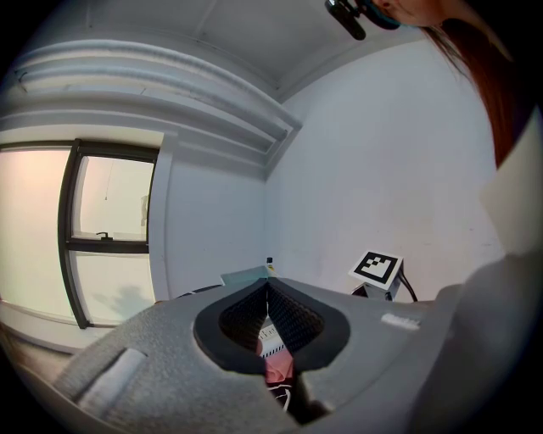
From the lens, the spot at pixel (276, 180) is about 129.5 cm away.
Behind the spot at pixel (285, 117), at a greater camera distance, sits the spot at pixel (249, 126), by 16.9 cm.
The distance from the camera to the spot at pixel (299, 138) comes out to 109.7 cm.
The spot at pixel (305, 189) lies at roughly 102.4 cm from the camera.
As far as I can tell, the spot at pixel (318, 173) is 94.1 cm from the camera.
